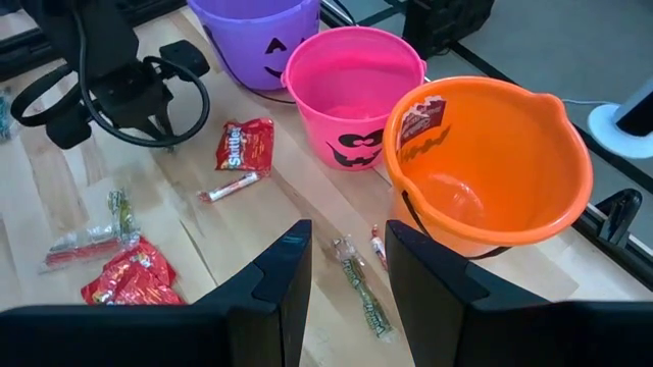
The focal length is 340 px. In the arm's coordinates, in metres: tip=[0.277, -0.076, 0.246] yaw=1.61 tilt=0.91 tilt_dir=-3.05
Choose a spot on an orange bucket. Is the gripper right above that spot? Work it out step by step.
Orange bucket: at (488, 162)
Where the gripper would land: (352, 336)
Offset right in the image ~ 0.154 m
Offset up in the image ~ 0.167 m
Image right, in the arm's axes = (cos(yaw), sin(yaw)) = (cos(1.61), sin(1.61)) = (-0.039, 0.999)
Image up, in the arm's axes = (-sin(yaw), cos(yaw)) = (-0.999, -0.039)
Move = offset right * image right + offset up * image up = 0.154 * (-0.039, 0.999) + 0.167 * (-0.999, -0.039) = (-0.173, 0.147) m
New position = tip + move = (0.277, -0.076) + (-0.173, 0.147) = (0.104, 0.071) m
Distance to move = sqrt((-0.173)**2 + 0.147**2) = 0.227 m
Lined up (within 0.02 m)? 0.227 >= 0.02, so no
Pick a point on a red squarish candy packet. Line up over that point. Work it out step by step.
Red squarish candy packet: at (243, 154)
Where the gripper would land: (352, 336)
Offset right in the image ~ -0.135 m
Offset up in the image ~ 0.216 m
Image right, in the arm's axes = (cos(yaw), sin(yaw)) = (cos(1.61), sin(1.61)) = (-0.039, 0.999)
Image up, in the arm's axes = (-sin(yaw), cos(yaw)) = (-0.999, -0.039)
Move = offset right * image right + offset up * image up = -0.135 * (-0.039, 0.999) + 0.216 * (-0.999, -0.039) = (-0.211, -0.143) m
New position = tip + move = (0.277, -0.076) + (-0.211, -0.143) = (0.066, -0.219) m
Distance to move = sqrt((-0.211)**2 + (-0.143)**2) = 0.255 m
Already lined up (within 0.02 m)? 0.255 >= 0.02, so no
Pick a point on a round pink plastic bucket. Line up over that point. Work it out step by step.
Round pink plastic bucket: at (354, 67)
Where the gripper would land: (352, 336)
Offset right in the image ~ 0.013 m
Offset up in the image ~ 0.305 m
Image right, in the arm's axes = (cos(yaw), sin(yaw)) = (cos(1.61), sin(1.61)) = (-0.039, 0.999)
Image up, in the arm's axes = (-sin(yaw), cos(yaw)) = (-0.999, -0.039)
Move = offset right * image right + offset up * image up = 0.013 * (-0.039, 0.999) + 0.305 * (-0.999, -0.039) = (-0.305, 0.001) m
New position = tip + move = (0.277, -0.076) + (-0.305, 0.001) = (-0.028, -0.075) m
Distance to move = sqrt((-0.305)**2 + 0.001**2) = 0.305 m
Already lined up (within 0.02 m)? 0.305 >= 0.02, so no
